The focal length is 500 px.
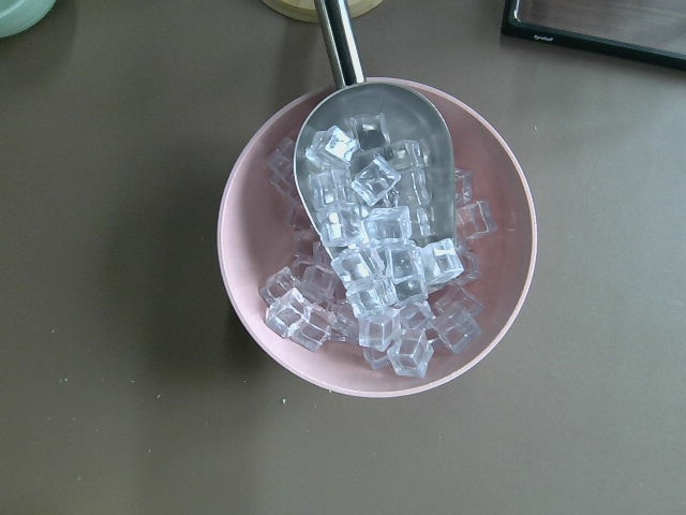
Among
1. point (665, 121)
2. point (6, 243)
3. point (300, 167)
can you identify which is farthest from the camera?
point (665, 121)

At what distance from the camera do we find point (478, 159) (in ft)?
1.119

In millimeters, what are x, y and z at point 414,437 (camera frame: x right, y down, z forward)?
(56, 146, 401)

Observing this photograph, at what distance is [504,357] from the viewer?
0.407 meters

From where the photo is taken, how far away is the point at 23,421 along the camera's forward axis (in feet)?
1.263

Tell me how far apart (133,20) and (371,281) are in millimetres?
294

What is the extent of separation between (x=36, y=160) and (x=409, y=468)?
0.387m

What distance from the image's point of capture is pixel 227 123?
0.403 m

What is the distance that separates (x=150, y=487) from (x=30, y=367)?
0.133 metres

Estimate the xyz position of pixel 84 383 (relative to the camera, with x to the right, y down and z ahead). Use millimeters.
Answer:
(-204, 100, 389)

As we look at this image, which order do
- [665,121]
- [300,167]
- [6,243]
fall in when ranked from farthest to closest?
1. [665,121]
2. [6,243]
3. [300,167]

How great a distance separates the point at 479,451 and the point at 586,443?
0.090m

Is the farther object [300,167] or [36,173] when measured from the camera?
[36,173]

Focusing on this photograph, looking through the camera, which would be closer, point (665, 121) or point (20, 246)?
point (20, 246)

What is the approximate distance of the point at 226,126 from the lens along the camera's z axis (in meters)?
0.403

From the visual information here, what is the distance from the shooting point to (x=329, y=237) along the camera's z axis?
1.025 feet

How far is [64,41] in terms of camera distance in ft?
1.311

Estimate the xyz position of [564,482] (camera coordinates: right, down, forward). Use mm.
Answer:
(180, 185, 405)

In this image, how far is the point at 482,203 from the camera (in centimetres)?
35.3

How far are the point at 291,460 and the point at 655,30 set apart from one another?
0.467 meters

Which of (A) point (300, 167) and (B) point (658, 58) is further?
(B) point (658, 58)

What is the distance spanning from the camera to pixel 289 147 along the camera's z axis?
0.337 meters

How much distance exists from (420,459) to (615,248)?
23.8cm
